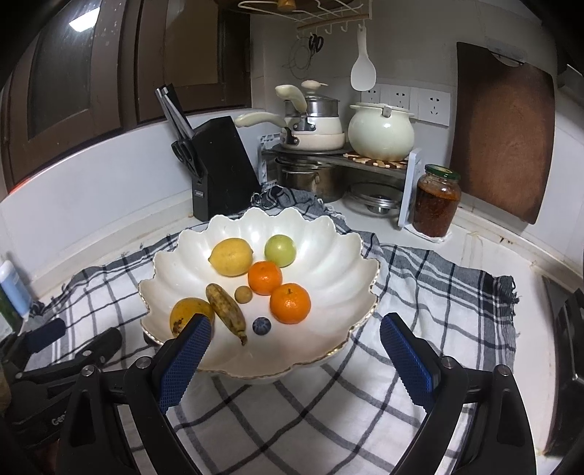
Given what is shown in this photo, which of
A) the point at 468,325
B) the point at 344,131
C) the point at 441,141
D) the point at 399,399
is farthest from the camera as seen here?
the point at 344,131

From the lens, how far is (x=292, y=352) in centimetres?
22.0

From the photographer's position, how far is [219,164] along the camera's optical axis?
0.431 m

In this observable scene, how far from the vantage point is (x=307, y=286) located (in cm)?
31.0

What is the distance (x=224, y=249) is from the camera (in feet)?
0.983

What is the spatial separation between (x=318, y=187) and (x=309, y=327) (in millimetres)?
379

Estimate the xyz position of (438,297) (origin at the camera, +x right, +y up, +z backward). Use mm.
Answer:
(213, -68, -282)

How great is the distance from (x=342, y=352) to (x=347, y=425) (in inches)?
3.37

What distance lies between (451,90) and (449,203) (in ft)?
0.988

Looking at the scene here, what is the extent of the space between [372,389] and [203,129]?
502 millimetres

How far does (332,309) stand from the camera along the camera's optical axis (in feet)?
0.874

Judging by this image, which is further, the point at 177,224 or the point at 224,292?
the point at 177,224

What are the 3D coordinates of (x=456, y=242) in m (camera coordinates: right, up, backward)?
(0.365, 0.020, -0.416)

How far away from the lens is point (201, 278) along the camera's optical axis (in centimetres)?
31.0

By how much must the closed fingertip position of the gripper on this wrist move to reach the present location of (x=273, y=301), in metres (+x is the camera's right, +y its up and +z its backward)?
(-0.026, -0.021, -0.120)

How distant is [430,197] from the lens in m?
0.387

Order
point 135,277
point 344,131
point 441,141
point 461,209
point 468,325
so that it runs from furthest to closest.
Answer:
point 344,131 → point 461,209 → point 441,141 → point 135,277 → point 468,325

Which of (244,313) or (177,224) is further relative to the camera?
(177,224)

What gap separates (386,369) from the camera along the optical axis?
0.671 feet

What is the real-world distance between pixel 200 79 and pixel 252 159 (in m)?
0.298

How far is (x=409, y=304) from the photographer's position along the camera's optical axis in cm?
28.0

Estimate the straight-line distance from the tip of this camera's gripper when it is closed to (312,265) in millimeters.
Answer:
209

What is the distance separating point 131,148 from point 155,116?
0.124m

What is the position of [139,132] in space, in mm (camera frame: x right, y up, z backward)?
(-345, 262, -359)

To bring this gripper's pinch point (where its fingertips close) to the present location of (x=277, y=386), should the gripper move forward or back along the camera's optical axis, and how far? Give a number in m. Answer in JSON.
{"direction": "forward", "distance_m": 0.067}

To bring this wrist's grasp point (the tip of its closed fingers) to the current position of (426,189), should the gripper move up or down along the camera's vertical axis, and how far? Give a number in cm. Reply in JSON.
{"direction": "up", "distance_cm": 16.1}

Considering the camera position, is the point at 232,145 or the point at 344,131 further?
the point at 344,131
